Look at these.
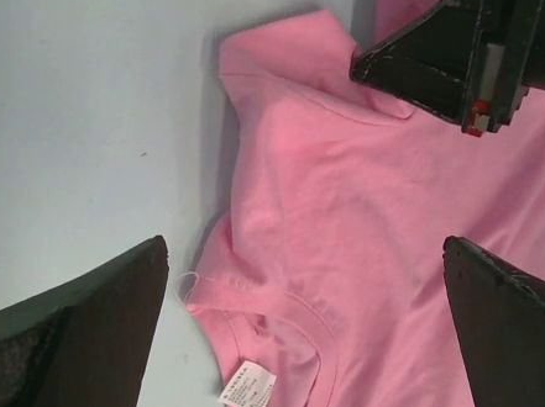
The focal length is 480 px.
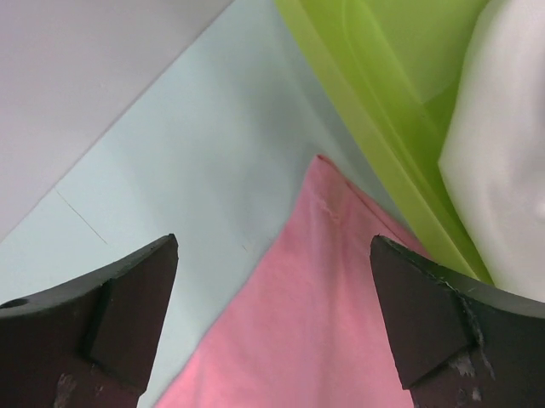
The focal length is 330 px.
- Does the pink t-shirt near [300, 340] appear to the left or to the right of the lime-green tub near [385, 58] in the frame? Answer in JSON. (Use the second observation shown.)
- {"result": "left"}
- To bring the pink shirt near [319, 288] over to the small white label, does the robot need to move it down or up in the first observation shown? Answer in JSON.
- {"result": "down"}
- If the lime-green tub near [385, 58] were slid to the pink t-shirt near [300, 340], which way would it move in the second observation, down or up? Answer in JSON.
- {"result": "down"}
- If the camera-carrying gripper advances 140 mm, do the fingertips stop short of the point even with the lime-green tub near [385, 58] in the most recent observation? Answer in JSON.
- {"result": false}
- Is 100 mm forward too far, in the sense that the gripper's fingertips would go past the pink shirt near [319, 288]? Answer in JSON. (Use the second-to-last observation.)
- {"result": true}
